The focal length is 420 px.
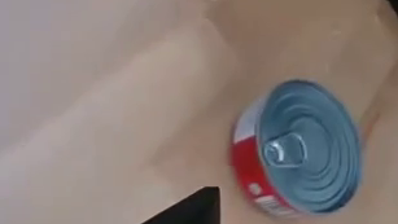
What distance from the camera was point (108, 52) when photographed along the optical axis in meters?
0.248

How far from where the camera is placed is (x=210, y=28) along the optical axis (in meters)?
0.288

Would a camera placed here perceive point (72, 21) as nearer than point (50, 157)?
No

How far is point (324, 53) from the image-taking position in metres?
0.336

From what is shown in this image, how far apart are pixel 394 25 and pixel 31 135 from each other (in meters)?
0.348

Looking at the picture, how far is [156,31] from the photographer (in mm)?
267

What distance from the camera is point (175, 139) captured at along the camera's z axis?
0.249 m

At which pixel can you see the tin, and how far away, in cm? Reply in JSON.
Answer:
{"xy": [298, 149], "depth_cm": 25.0}

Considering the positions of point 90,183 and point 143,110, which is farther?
point 143,110

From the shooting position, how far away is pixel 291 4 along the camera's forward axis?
0.334 m

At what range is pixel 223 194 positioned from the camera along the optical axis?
0.250 m

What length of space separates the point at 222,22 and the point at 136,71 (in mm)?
77

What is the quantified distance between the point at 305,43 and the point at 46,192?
0.707 feet

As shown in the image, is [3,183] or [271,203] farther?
[271,203]

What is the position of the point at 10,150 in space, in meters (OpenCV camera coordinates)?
(-0.084, 0.018, 0.210)

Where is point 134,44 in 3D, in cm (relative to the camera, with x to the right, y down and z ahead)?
(-3.6, -3.9, 25.7)

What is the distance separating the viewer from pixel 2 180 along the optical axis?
204mm

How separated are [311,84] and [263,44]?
0.178 ft
